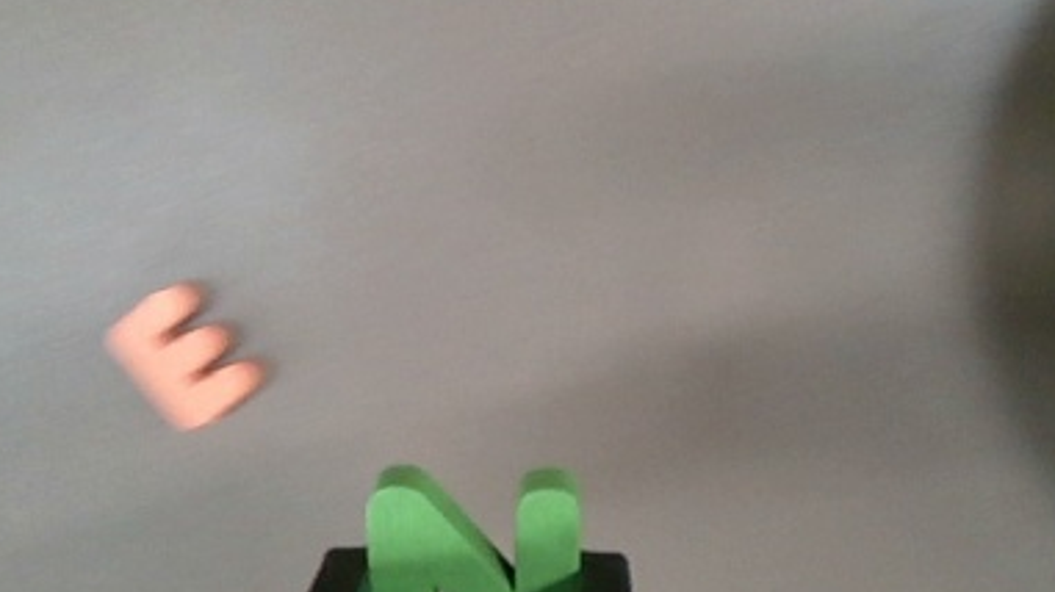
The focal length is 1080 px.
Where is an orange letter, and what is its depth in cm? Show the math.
Position in the image: (186, 355)
Edge pixels: (141, 298), (232, 414)
Size in the image = √((232 - 141)² + (414 - 298)²) = 147 px
Actual size ≈ 3.5 cm
Distance = focal length × actual size / size in the image = 1080 × 3.5 / 147 = 25.7 cm
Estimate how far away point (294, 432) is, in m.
0.263
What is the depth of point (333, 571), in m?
0.150
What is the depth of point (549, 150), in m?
0.255
